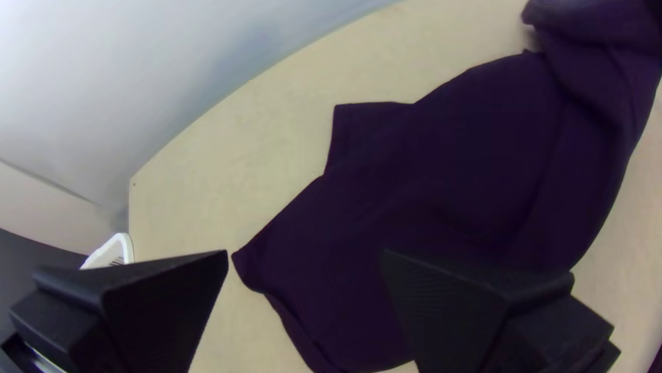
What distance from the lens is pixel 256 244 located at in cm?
26.4

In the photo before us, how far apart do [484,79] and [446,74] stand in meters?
0.053

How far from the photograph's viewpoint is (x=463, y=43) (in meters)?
0.278

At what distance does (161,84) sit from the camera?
1.388 feet

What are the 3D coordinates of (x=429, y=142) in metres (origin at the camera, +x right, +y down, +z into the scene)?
(0.095, -0.042, 0.234)

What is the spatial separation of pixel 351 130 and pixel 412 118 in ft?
0.225

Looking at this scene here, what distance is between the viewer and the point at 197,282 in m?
0.073

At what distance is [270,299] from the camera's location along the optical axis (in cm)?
23.8

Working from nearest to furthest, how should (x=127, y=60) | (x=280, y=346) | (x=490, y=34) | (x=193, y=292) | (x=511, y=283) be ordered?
(x=511, y=283) → (x=193, y=292) → (x=280, y=346) → (x=490, y=34) → (x=127, y=60)

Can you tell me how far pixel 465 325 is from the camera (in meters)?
0.054

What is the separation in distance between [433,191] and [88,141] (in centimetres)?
72.6

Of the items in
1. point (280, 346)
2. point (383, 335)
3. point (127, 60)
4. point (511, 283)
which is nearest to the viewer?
point (511, 283)

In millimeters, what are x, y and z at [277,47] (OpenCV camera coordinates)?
(-102, -286, 468)

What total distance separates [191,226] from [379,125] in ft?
0.921

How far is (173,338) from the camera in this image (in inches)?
2.20

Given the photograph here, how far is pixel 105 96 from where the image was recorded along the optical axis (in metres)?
0.370

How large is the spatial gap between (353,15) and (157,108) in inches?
18.56

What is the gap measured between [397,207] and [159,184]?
0.393 m

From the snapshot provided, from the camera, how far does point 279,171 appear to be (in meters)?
0.303

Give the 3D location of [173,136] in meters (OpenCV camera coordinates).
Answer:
(-0.384, -0.126, 0.548)

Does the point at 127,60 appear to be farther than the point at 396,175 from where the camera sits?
Yes

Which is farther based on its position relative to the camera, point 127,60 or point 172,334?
point 127,60

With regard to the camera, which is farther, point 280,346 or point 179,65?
point 179,65
